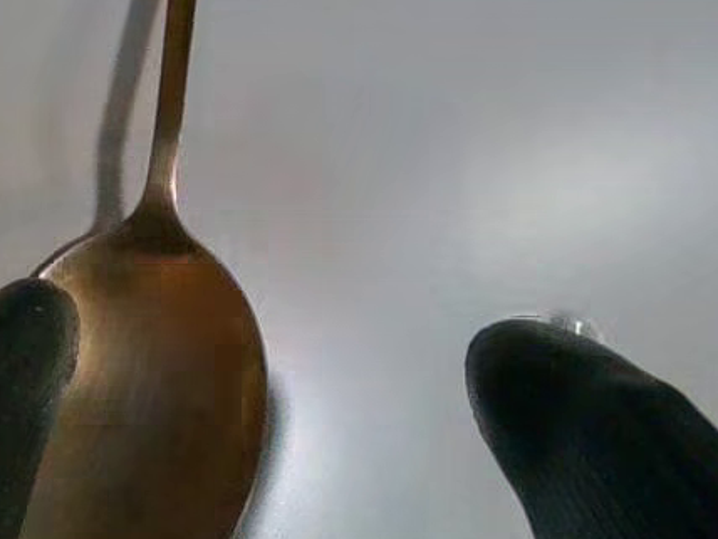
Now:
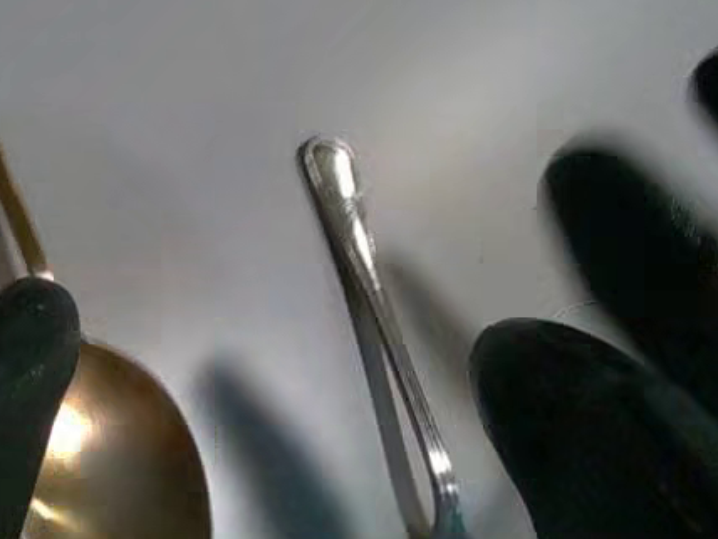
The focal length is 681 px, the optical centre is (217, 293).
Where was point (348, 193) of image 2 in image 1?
hidden
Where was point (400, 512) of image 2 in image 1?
out of view
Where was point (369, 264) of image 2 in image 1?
hidden
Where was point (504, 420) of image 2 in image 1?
on the gripper
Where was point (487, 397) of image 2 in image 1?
on the gripper
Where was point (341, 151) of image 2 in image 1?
hidden
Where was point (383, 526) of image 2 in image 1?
out of view
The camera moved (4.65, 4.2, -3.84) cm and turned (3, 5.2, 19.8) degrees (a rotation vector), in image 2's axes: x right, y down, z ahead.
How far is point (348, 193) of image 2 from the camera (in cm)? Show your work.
Match in image 1: hidden, so can't triangulate
Depth ≈ 21.8 cm
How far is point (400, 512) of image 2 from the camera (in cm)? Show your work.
Match in image 1: out of view, so can't triangulate
Depth ≈ 17.7 cm
